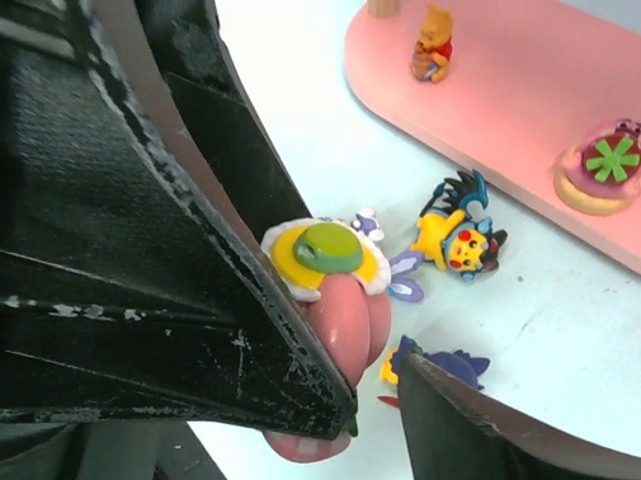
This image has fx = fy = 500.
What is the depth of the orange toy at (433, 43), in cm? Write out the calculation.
Physical span ≈ 2.8 cm
Opposite edges: (417, 41), (452, 46)
Span in the image = sqrt((452 - 417)^2 + (46 - 41)^2) = 35 px
Depth = focal length * physical span / span in the image = 500 * 2.8 / 35 = 40.0 cm
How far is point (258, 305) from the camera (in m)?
0.088
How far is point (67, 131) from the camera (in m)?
0.070
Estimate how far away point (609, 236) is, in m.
0.325
